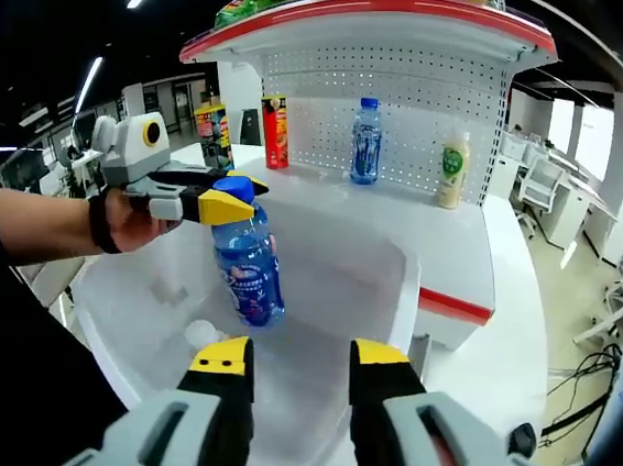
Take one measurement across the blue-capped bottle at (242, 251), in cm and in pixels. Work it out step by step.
Real size ≈ 6.5 cm
Endpoints: (215, 256), (276, 247)
Size in pixels = √((276 − 215)² + (256 − 247)²) = 62 px
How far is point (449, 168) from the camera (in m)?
0.40
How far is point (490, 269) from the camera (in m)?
0.29
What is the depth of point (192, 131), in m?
5.82
